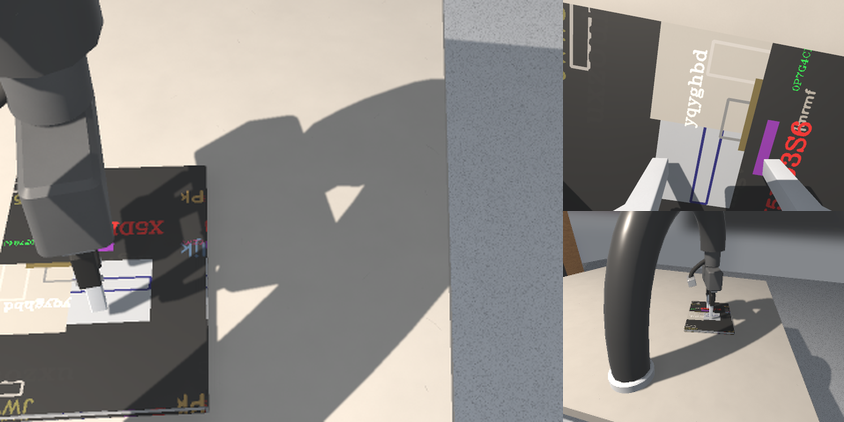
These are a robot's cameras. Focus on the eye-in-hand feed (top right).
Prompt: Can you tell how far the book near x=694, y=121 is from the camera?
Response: Approximately 12.3 centimetres.

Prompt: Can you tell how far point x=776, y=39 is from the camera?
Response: Approximately 12.1 centimetres.

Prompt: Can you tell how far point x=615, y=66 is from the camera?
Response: Approximately 11.3 centimetres.

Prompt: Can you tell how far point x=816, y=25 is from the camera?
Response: Approximately 12.0 centimetres.

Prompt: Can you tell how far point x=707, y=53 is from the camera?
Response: Approximately 11.3 centimetres.

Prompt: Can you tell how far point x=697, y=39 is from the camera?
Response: Approximately 11.1 centimetres.

